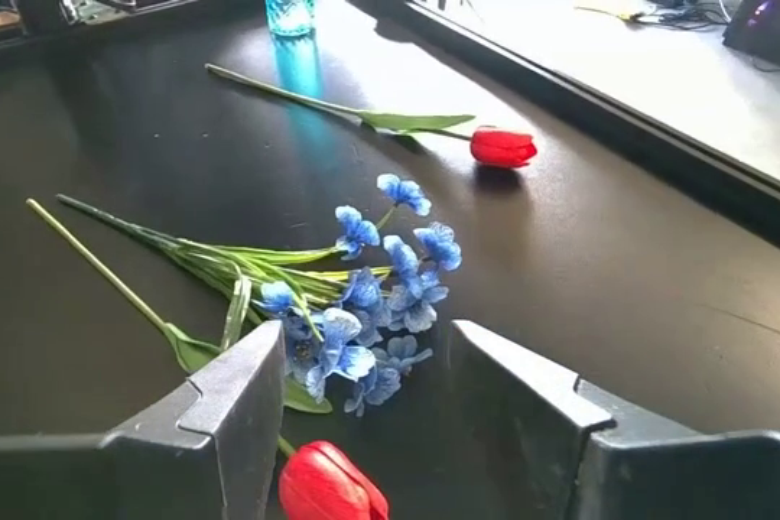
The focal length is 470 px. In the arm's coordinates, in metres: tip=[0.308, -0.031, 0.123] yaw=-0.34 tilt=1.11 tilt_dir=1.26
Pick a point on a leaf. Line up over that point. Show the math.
Leaf: at (392, 122)
Spot straight below the gripper: (374, 488)
Error right in the picture ≈ 0.031 m
Error up in the picture ≈ 0.289 m
Picture right, in the arm's axes = (cos(yaw), sin(yaw)) = (cos(-0.34), sin(-0.34)) = (0.943, -0.333)
Picture up, in the arm's axes = (-sin(yaw), cos(yaw)) = (0.333, 0.943)
Move = error right · picture right + error up · picture up = 0.031 · (0.943, -0.333) + 0.289 · (0.333, 0.943) = (0.125, 0.262) m
Target = tip + move = (0.308, -0.031) + (0.125, 0.262) = (0.433, 0.231) m
Distance to move = √(0.125² + 0.262²) = 0.290 m
Lined up to begin with (within 0.02 m)? 0.290 ≥ 0.02, so no
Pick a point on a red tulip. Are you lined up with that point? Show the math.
Red tulip: at (501, 149)
Spot straight below the gripper: (374, 488)
Error right in the picture ≈ 0.106 m
Error up in the picture ≈ 0.232 m
Picture right, in the arm's axes = (cos(yaw), sin(yaw)) = (cos(-0.34), sin(-0.34)) = (0.943, -0.333)
Picture up, in the arm's axes = (-sin(yaw), cos(yaw)) = (0.333, 0.943)
Move = error right · picture right + error up · picture up = 0.106 · (0.943, -0.333) + 0.232 · (0.333, 0.943) = (0.177, 0.183) m
Target = tip + move = (0.308, -0.031) + (0.177, 0.183) = (0.485, 0.152) m
Distance to move = √(0.177² + 0.183²) = 0.255 m
Lined up (within 0.02 m)? 0.255 ≥ 0.02, so no
